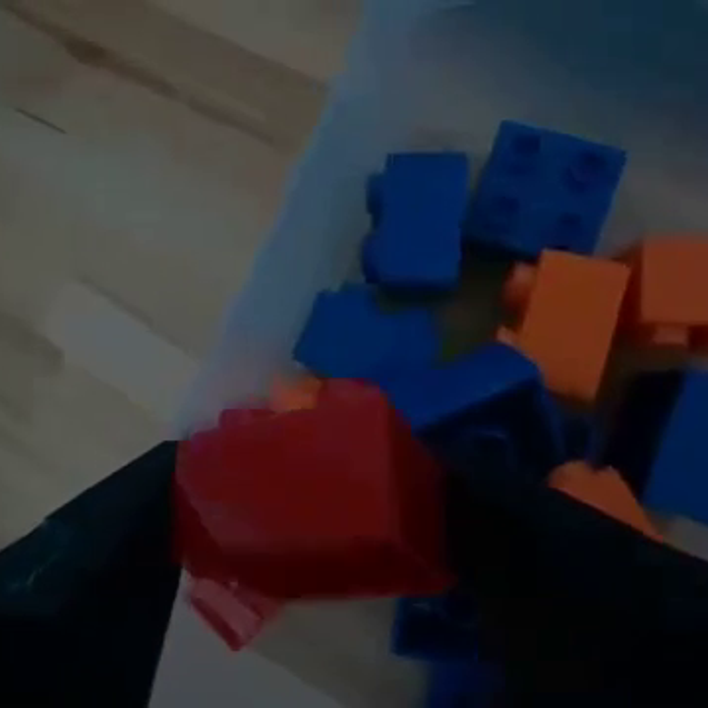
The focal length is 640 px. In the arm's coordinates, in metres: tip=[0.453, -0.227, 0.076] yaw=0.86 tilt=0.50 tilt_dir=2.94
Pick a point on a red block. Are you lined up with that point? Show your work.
Red block: at (309, 488)
Spot straight below the gripper: (322, 467)
Offset right in the image ~ 0.003 m
Offset up in the image ~ 0.000 m
Image right, in the arm's axes = (cos(yaw), sin(yaw)) = (cos(0.86), sin(0.86)) = (0.652, 0.758)
Image up, in the arm's axes = (-sin(yaw), cos(yaw)) = (-0.758, 0.652)
Move = offset right * image right + offset up * image up = 0.003 * (0.652, 0.758) + 0.000 * (-0.758, 0.652) = (0.002, 0.002) m
New position = tip + move = (0.453, -0.227) + (0.002, 0.002) = (0.455, -0.225) m
Length of the move = sqrt(0.002**2 + 0.002**2) = 0.003 m
Lined up (within 0.02 m)? 0.003 < 0.02, so yes
